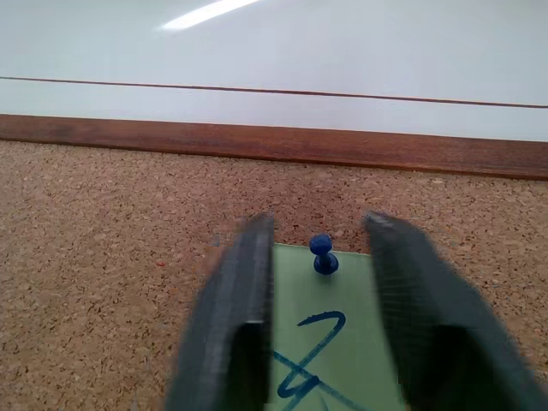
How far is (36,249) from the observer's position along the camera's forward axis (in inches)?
5.28

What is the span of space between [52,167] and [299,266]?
13.0cm

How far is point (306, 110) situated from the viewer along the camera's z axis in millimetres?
171

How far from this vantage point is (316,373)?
0.097 metres

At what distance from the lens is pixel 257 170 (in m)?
0.145

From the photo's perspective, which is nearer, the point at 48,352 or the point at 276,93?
the point at 48,352

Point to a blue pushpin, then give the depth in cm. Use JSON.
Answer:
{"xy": [323, 253], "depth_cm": 10.9}

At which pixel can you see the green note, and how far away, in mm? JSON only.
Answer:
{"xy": [334, 342], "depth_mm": 101}

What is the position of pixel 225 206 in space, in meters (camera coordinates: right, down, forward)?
(-0.018, 0.001, 0.136)

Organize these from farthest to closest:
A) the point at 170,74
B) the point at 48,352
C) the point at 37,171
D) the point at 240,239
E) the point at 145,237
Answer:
the point at 170,74 > the point at 37,171 > the point at 145,237 > the point at 48,352 > the point at 240,239

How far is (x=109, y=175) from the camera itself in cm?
15.4

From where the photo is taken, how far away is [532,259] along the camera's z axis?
4.28 inches

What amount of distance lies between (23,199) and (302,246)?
5.02 inches

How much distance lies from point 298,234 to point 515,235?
7.4 centimetres

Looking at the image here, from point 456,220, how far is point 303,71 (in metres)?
0.118

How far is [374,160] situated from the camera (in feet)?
0.454

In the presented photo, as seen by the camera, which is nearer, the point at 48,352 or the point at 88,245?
the point at 48,352

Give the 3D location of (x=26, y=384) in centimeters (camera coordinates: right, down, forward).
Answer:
(-7.6, 5.7, 10.5)

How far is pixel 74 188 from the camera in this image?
0.152m
